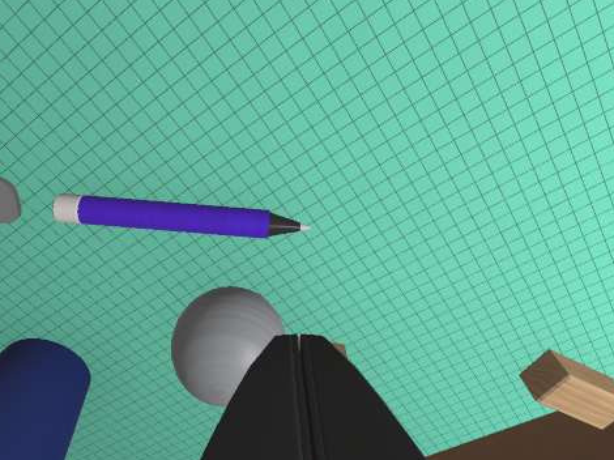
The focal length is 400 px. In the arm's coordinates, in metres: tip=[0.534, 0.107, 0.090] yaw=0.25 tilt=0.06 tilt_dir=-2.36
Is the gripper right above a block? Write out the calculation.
Block: pixel (575, 390)
Spot straight below the gripper: (291, 169)
Gap right in the picture ~ 0.176 m
Gap up in the picture ~ -0.124 m
Picture right, in the arm's axes = (cos(yaw), sin(yaw)) = (cos(0.25), sin(0.25)) = (0.969, 0.247)
Picture up, in the arm's axes = (-sin(yaw), cos(yaw)) = (-0.247, 0.969)
Move = gap right * picture right + gap up * picture up = 0.176 * (0.969, 0.247) + (-0.124) * (-0.247, 0.969) = (0.201, -0.077) m
Goal = tip + move = (0.534, 0.107) + (0.201, -0.077) = (0.735, 0.030) m
Distance to move = sqrt(0.201**2 + (-0.077)**2) = 0.215 m
Lined up (within 0.02 m)? 0.215 >= 0.02, so no
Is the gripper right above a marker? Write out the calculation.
Marker: pixel (171, 216)
Spot straight below the gripper: (291, 169)
Gap right in the picture ~ -0.059 m
Gap up in the picture ~ -0.022 m
Picture right, in the arm's axes = (cos(yaw), sin(yaw)) = (cos(0.25), sin(0.25)) = (0.969, 0.247)
Picture up, in the arm's axes = (-sin(yaw), cos(yaw)) = (-0.247, 0.969)
Move = gap right * picture right + gap up * picture up = -0.059 * (0.969, 0.247) + (-0.022) * (-0.247, 0.969) = (-0.052, -0.036) m
Goal = tip + move = (0.534, 0.107) + (-0.052, -0.036) = (0.482, 0.071) m
Distance to move = sqrt((-0.052)**2 + (-0.036)**2) = 0.063 m
Lined up (within 0.02 m)? 0.063 >= 0.02, so no
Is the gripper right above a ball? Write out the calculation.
Ball: pixel (221, 341)
Spot straight below the gripper: (291, 169)
Gap right in the picture ~ -0.030 m
Gap up in the picture ~ -0.068 m
Picture right, in the arm's axes = (cos(yaw), sin(yaw)) = (cos(0.25), sin(0.25)) = (0.969, 0.247)
Picture up, in the arm's axes = (-sin(yaw), cos(yaw)) = (-0.247, 0.969)
Move = gap right * picture right + gap up * picture up = -0.030 * (0.969, 0.247) + (-0.068) * (-0.247, 0.969) = (-0.012, -0.073) m
Goal = tip + move = (0.534, 0.107) + (-0.012, -0.073) = (0.522, 0.034) m
Distance to move = sqrt((-0.012)**2 + (-0.073)**2) = 0.074 m
Lined up (within 0.02 m)? 0.074 >= 0.02, so no
